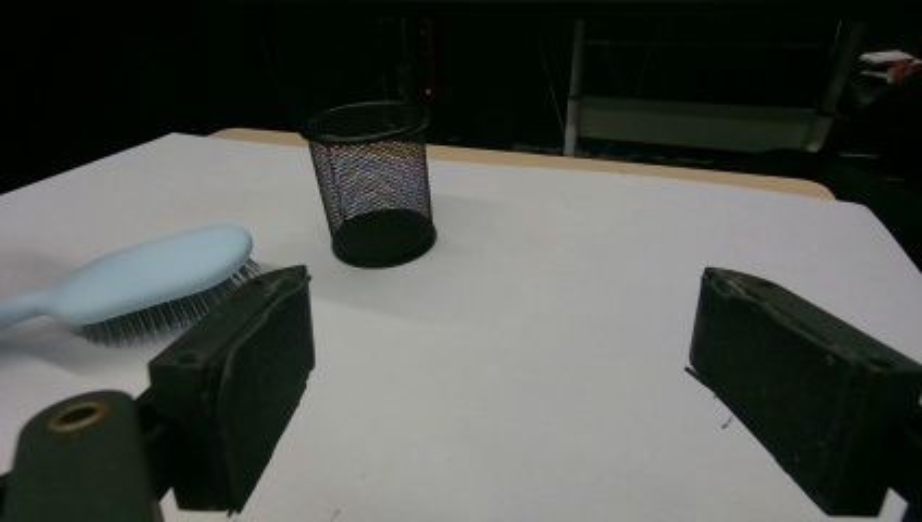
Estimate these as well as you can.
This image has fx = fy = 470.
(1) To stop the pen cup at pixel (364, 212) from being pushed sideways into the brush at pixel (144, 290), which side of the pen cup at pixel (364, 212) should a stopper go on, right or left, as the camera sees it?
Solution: left
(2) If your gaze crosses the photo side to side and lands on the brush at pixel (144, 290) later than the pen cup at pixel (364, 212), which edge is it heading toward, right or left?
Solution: left
